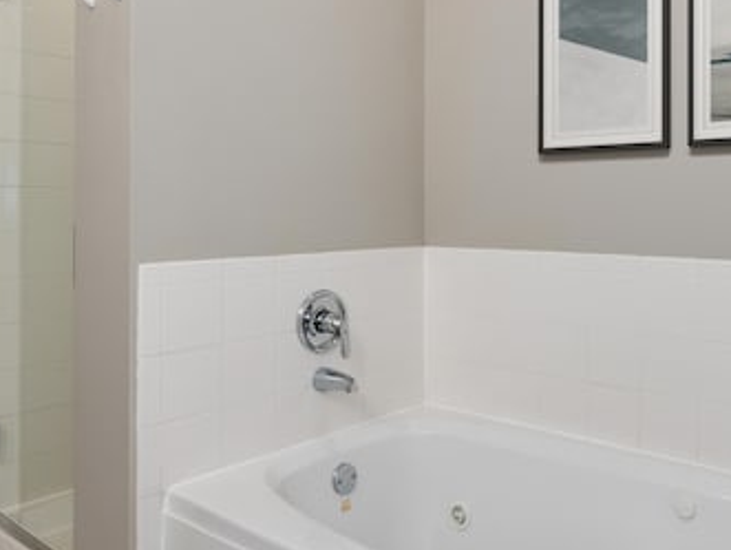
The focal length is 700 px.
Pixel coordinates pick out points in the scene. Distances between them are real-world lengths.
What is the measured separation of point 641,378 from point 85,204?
148cm

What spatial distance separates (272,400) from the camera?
6.37 ft

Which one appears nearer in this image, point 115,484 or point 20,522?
point 115,484

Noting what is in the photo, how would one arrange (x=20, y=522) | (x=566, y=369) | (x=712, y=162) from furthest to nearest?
(x=20, y=522), (x=566, y=369), (x=712, y=162)

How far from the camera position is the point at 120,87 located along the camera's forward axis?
165 cm

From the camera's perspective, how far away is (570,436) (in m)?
2.00

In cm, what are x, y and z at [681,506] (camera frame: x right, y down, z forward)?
(75, 55, 162)

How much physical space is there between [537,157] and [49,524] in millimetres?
1827

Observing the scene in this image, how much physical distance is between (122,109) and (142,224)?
263 mm

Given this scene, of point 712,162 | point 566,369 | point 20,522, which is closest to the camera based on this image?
point 712,162

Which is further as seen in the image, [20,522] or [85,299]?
[20,522]

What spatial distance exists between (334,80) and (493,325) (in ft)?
2.93

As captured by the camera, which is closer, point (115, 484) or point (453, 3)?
point (115, 484)

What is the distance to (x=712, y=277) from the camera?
65.7 inches

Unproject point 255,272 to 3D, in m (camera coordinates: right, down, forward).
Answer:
(-0.27, -0.01, 1.88)

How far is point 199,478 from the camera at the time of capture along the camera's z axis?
5.90 feet

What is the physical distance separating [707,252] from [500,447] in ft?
2.58

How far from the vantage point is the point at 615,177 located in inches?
72.8

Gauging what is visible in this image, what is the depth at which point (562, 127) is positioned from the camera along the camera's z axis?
1.95 m

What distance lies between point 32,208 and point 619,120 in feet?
6.20

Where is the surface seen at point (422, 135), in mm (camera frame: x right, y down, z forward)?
(199, -474, 2326)

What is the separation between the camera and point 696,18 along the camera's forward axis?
163 centimetres

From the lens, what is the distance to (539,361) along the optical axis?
207 cm
